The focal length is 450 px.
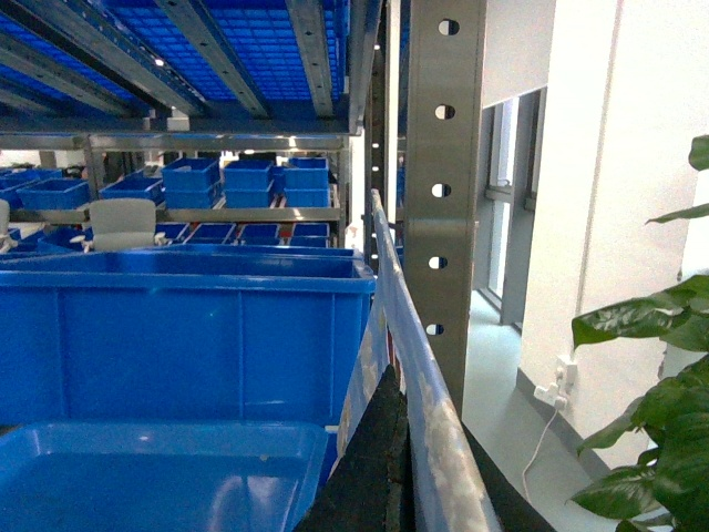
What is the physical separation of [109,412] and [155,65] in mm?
560

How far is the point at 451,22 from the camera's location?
0.967ft

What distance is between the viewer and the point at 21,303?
45.7 centimetres

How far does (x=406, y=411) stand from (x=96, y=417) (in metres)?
0.515

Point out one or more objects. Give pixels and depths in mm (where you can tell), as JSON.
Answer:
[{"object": "flower gift bag", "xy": [415, 367]}, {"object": "green leafy plant", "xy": [678, 419], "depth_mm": 837}]

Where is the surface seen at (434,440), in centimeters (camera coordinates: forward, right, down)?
(7.2, 1.1, 2.7)

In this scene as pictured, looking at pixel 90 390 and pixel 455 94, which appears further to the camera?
pixel 90 390

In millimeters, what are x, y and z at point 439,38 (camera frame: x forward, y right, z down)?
(294, 50, -158)

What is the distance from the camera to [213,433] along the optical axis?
465 millimetres

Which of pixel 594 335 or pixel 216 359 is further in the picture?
pixel 594 335

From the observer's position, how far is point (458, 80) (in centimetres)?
29.1

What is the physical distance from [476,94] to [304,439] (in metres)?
0.362

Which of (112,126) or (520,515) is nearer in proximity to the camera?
(520,515)

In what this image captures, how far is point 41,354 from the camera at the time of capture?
467mm

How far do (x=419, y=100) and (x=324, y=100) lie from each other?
26.01 inches

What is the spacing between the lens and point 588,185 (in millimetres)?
1462

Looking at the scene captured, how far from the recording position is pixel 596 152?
55.72 inches

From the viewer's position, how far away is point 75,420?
47.4 cm
